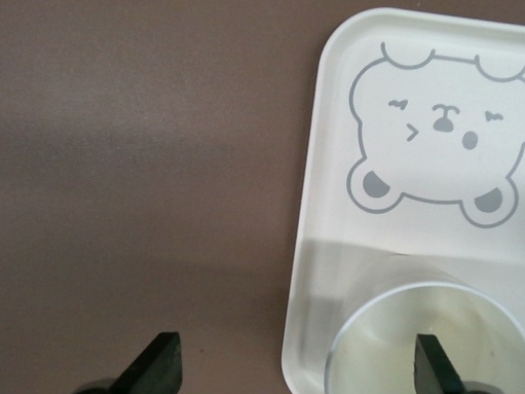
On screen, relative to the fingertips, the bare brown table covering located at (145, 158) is higher.
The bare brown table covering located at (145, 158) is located 14.0 centimeters from the end effector's fingertips.
